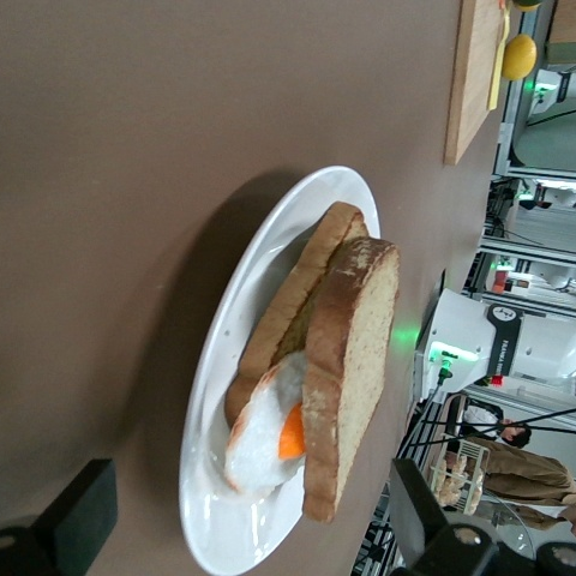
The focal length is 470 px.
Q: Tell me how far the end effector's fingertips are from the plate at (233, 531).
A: approximately 101 millimeters
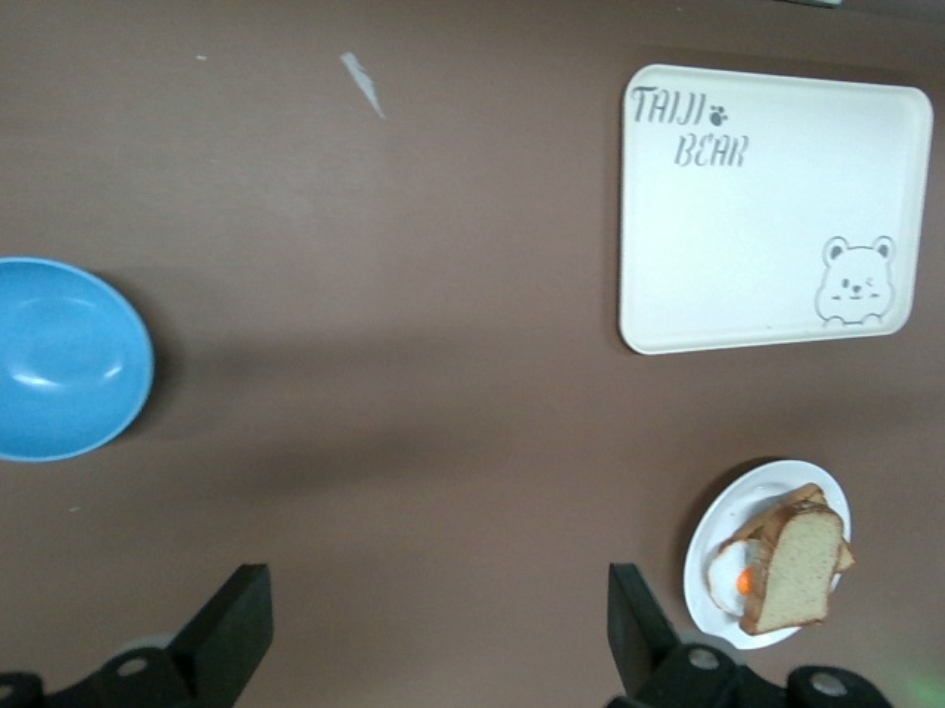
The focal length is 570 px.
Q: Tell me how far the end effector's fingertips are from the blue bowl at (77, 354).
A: approximately 372 millimeters
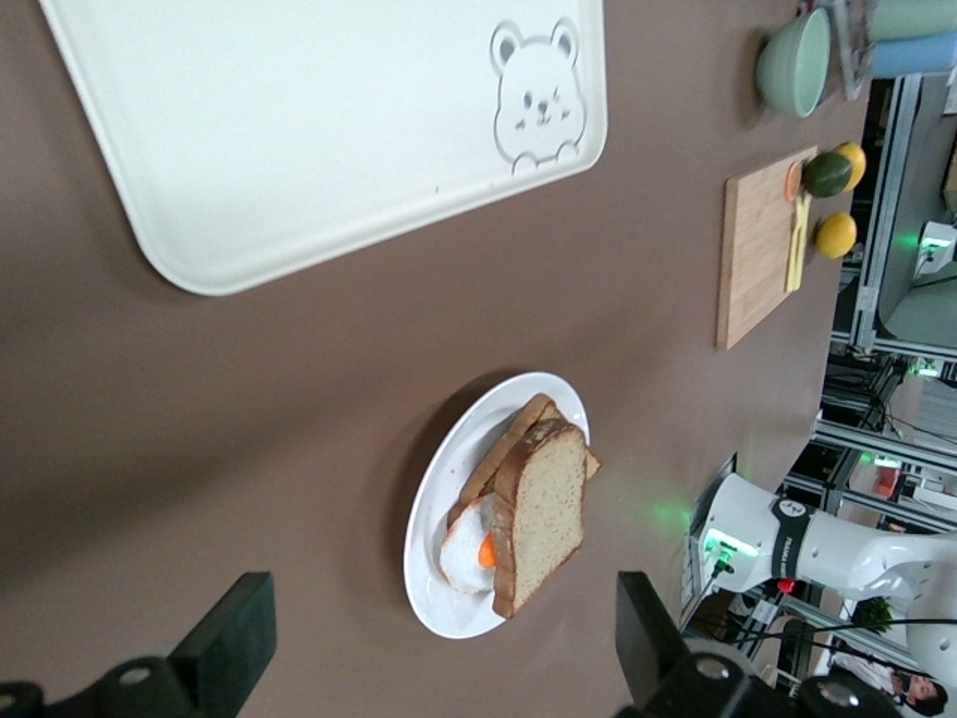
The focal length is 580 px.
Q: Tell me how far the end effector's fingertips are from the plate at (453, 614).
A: approximately 322 millimeters
